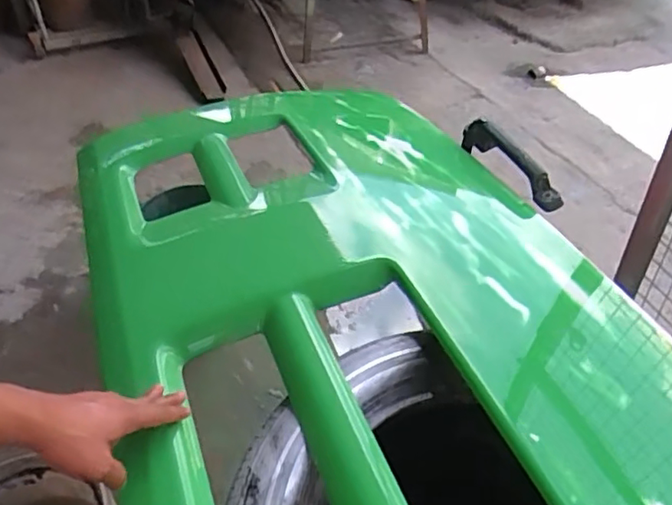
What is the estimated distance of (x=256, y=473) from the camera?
61.9cm

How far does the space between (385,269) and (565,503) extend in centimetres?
34.2

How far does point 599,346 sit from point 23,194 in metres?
1.933

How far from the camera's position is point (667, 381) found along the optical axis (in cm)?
111.2

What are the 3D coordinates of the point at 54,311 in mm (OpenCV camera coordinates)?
(-824, 173, 1740)

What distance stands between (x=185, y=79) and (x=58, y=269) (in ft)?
3.833

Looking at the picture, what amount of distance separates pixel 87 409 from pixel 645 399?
3.347 ft

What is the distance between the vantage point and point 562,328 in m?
1.258

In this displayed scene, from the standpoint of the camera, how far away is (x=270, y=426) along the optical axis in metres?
0.667

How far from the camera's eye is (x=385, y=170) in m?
1.627

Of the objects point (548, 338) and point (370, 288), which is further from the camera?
point (548, 338)

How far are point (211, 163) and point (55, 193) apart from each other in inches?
52.11

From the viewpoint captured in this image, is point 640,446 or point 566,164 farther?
point 566,164

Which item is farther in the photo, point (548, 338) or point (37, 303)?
point (37, 303)

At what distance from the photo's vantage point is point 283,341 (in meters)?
0.720

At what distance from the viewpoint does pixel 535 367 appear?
129.0 cm

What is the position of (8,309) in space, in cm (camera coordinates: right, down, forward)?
(-96.6, 16.9, 175.9)

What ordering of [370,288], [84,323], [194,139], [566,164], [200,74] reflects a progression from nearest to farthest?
1. [370,288]
2. [194,139]
3. [84,323]
4. [566,164]
5. [200,74]

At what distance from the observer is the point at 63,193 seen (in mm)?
2130

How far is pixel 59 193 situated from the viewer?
212.7 centimetres

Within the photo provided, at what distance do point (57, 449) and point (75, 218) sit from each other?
1.692 metres

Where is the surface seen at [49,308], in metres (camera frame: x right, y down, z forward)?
(-0.841, 0.163, 1.747)

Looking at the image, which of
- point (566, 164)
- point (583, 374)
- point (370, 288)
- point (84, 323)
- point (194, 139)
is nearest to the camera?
point (370, 288)
